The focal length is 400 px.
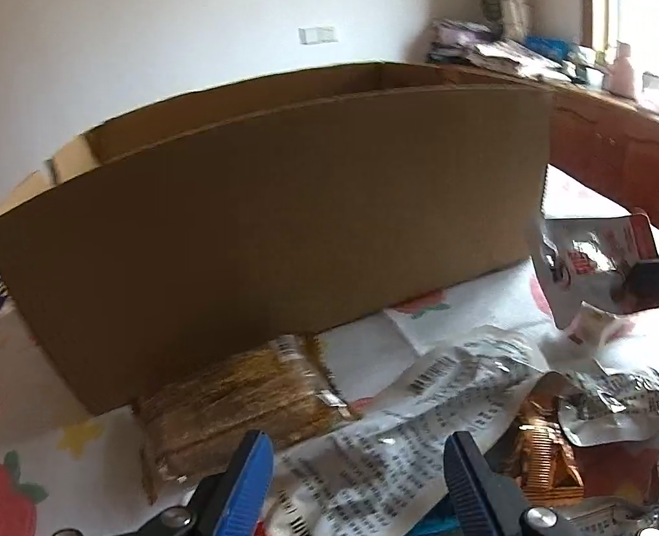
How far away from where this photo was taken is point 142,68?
147.3 cm

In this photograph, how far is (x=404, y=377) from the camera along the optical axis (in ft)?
0.566

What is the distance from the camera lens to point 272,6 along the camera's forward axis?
1.547m

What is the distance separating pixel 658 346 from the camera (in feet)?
0.565

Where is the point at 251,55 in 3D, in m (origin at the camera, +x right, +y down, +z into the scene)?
(-0.369, -0.998, 1.644)

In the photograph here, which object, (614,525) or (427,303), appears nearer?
(614,525)

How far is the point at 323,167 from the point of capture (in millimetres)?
167

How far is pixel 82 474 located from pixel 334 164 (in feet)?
0.629

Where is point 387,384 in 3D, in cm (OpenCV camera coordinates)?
(2.7, 5.5, 18.1)

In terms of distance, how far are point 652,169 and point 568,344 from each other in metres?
1.253

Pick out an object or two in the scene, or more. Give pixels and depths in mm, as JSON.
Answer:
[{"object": "cardboard box", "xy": [266, 232], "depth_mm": 172}]

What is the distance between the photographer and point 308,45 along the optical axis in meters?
1.706

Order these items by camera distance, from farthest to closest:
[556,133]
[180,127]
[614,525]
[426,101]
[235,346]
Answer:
[556,133], [180,127], [235,346], [426,101], [614,525]

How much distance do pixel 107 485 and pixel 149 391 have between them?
0.057 meters

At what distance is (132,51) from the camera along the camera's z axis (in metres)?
1.413

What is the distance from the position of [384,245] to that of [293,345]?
0.067 meters

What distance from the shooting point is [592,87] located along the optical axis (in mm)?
1258

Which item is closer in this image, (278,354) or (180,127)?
(278,354)
